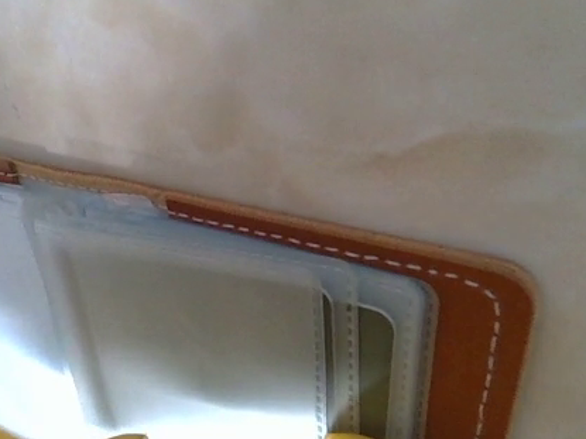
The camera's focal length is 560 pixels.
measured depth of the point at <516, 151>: 0.066 metres
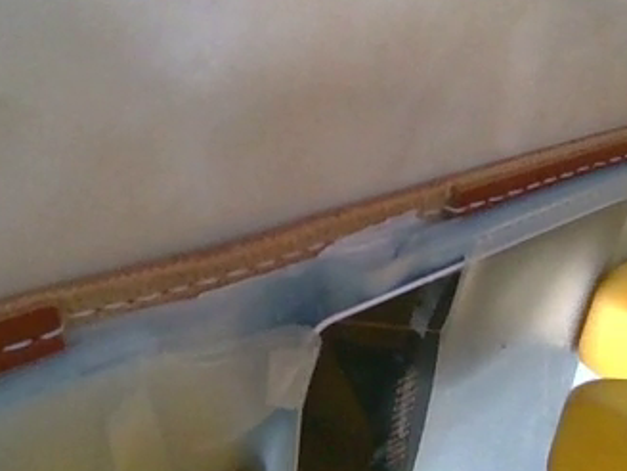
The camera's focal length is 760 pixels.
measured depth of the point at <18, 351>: 0.064 metres
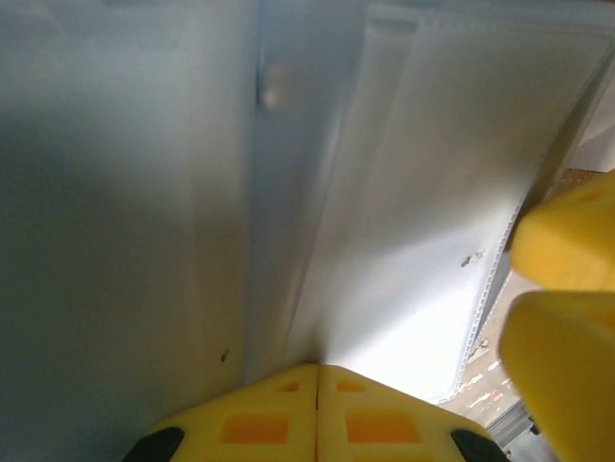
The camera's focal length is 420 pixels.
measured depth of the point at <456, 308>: 0.112 metres
